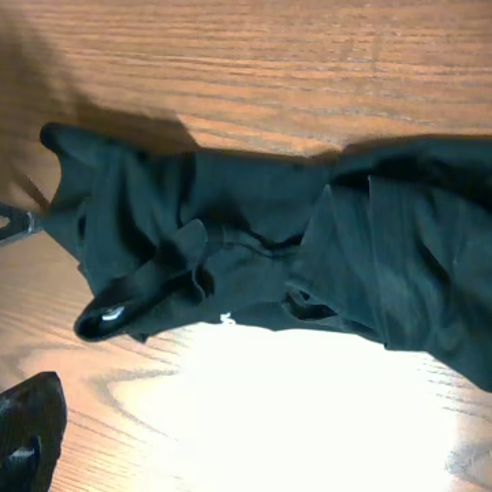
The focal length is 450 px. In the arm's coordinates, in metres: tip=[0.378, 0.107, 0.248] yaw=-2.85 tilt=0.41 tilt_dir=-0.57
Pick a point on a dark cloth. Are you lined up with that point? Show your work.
Dark cloth: at (407, 246)
Going straight down, the gripper lands at: (369, 260)
Error right in the image ≈ 0.024 m
Error up in the image ≈ 0.011 m
Image right, in the arm's axes = (cos(yaw), sin(yaw)) = (cos(-2.85), sin(-2.85)) = (-0.958, -0.287)
Image up, in the arm's axes = (-sin(yaw), cos(yaw)) = (0.287, -0.958)
Move = error right × image right + error up × image up = 0.024 × (-0.958, -0.287) + 0.011 × (0.287, -0.958) = (-0.020, -0.017) m
Goal = tip + move = (0.378, 0.107) + (-0.020, -0.017) = (0.358, 0.090) m
Length of the move = √((-0.020)² + (-0.017)²) = 0.026 m
Lined up (within 0.02 m)? 0.026 ≥ 0.02, so no
